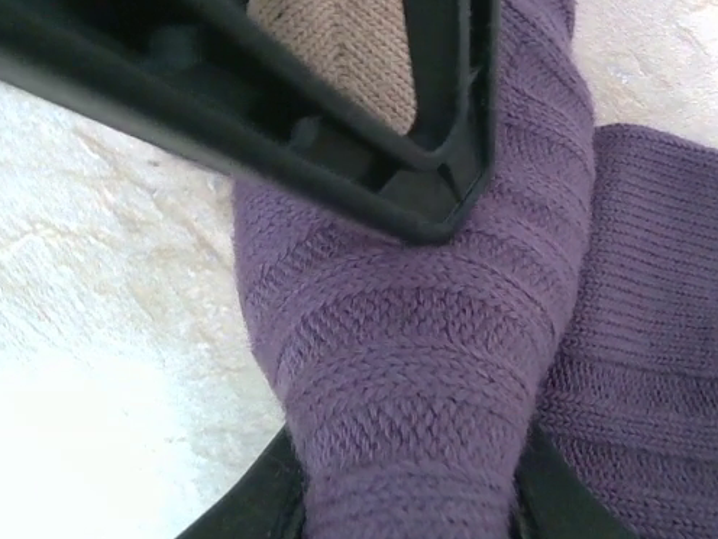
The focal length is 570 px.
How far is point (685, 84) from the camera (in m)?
0.140
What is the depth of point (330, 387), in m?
0.061
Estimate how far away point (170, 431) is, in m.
0.101
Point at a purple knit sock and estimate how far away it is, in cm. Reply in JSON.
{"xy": [403, 358], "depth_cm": 6.0}
